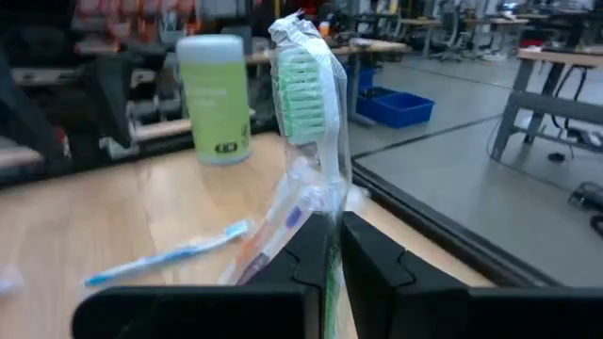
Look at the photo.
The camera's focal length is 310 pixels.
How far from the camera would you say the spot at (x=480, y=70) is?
Around 4.938 metres

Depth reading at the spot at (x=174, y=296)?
Around 0.035 metres

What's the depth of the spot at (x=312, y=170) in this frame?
Around 0.106 metres

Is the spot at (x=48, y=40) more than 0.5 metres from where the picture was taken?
No

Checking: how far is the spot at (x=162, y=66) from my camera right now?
Around 0.283 metres

